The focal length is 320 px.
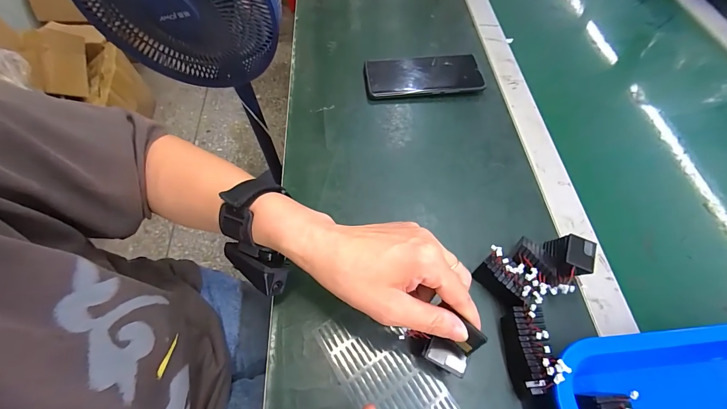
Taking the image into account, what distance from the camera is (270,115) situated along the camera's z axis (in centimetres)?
135.3

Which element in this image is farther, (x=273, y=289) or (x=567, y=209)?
(x=567, y=209)

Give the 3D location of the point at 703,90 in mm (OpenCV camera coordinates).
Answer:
(754, -252, 712)

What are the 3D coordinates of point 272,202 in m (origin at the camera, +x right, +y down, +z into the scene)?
(-0.074, -0.002, 0.261)

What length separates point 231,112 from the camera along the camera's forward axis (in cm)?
139.6

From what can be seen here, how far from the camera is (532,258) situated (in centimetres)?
29.6

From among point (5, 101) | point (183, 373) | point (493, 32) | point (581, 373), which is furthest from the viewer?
point (493, 32)

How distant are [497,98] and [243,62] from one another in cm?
44.6

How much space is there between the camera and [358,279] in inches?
8.48

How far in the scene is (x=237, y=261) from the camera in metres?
0.295

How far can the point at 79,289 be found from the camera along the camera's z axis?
22.0 cm

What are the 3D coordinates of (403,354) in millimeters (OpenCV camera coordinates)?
(36, 134, 287)

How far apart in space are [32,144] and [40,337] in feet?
0.395

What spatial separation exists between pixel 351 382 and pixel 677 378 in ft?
0.931

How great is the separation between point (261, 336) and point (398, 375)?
0.248 m

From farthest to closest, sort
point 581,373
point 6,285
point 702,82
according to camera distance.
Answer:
point 702,82 → point 581,373 → point 6,285

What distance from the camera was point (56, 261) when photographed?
0.209 meters

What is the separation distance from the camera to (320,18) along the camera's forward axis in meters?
0.537

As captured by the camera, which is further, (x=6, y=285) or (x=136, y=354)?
(x=136, y=354)

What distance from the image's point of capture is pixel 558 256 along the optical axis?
30.7 cm

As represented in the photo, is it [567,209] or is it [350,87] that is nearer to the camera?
[567,209]

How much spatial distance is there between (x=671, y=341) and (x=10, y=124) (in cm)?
48.8

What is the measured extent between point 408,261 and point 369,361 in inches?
4.86
